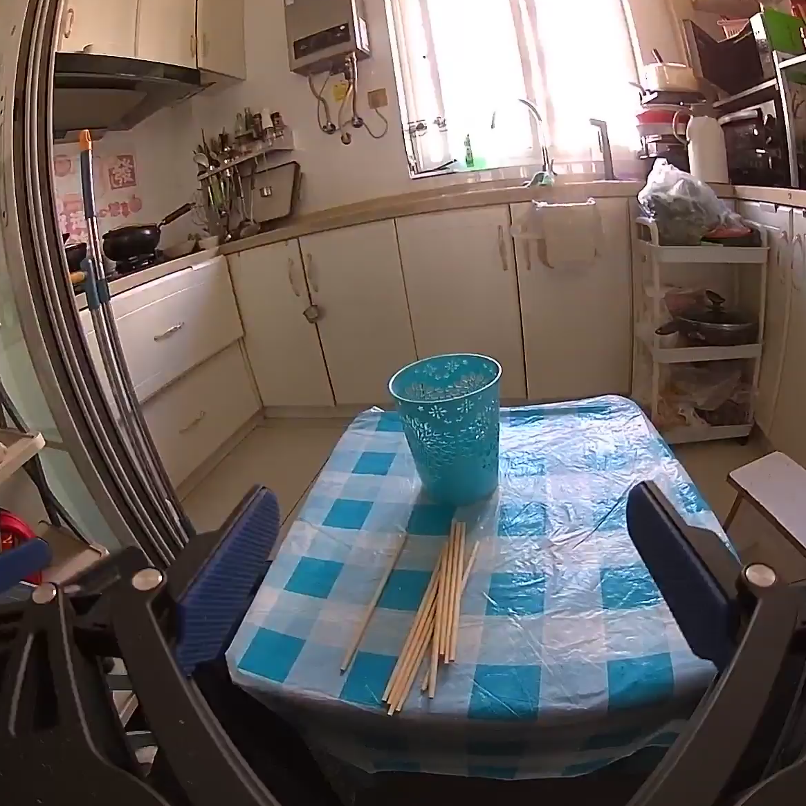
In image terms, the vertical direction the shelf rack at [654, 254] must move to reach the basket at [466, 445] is down.
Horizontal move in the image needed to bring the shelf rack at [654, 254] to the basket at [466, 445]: left.
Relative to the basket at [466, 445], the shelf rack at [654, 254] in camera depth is farther.
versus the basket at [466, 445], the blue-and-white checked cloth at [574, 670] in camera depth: closer
